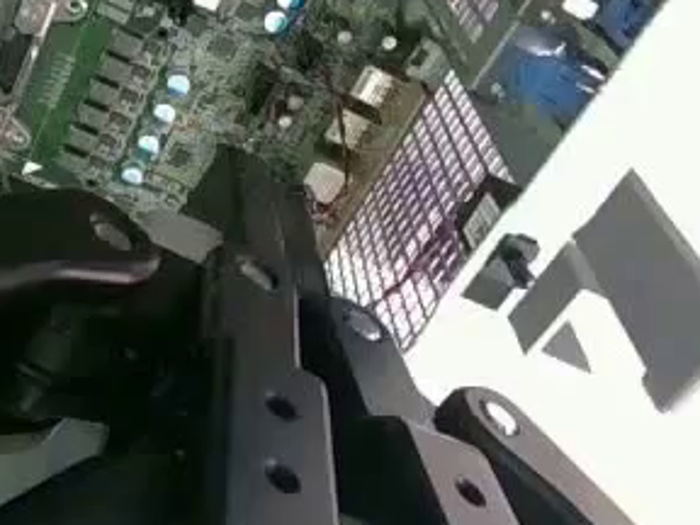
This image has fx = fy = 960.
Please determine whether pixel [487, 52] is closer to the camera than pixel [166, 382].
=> no
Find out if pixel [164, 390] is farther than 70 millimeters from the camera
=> yes
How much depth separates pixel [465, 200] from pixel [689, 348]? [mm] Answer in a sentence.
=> It's 42 millimeters deeper.
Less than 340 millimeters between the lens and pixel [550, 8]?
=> yes
